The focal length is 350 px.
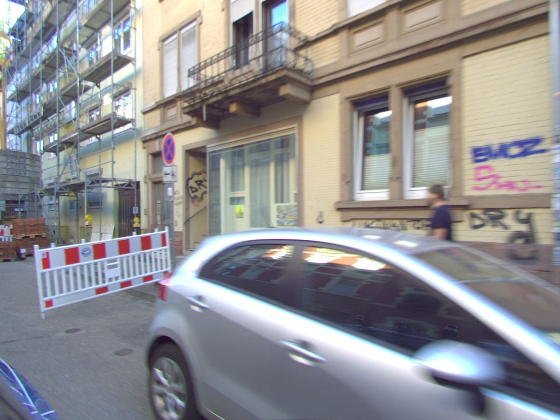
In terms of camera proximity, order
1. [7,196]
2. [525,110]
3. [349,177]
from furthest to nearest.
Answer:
[7,196]
[349,177]
[525,110]

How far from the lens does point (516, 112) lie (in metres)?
4.65

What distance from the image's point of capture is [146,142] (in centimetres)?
1190

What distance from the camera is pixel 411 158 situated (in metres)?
5.97

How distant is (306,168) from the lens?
7176mm

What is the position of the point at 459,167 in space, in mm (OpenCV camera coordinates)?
(2722, -631, 5153)

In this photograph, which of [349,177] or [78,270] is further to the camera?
[78,270]

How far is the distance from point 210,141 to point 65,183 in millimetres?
9711

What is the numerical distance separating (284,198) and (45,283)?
588 centimetres

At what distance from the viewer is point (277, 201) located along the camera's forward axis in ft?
28.9

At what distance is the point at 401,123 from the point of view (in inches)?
229

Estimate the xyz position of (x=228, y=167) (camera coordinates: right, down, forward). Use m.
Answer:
(-1.44, -1.18, 10.02)

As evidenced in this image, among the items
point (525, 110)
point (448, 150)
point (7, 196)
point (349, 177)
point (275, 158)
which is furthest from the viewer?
point (7, 196)

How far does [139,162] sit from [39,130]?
13.2m

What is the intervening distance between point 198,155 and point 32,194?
10.9 metres

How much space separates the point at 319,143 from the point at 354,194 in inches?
49.3

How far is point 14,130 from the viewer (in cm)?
2147

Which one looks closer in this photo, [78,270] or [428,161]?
[428,161]

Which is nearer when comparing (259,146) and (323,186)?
(323,186)

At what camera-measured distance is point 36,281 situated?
28.2ft

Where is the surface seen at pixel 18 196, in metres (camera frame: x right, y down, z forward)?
(-12.12, -0.60, 16.79)

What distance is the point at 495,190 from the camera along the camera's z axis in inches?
189

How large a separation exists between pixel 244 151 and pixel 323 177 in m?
3.59
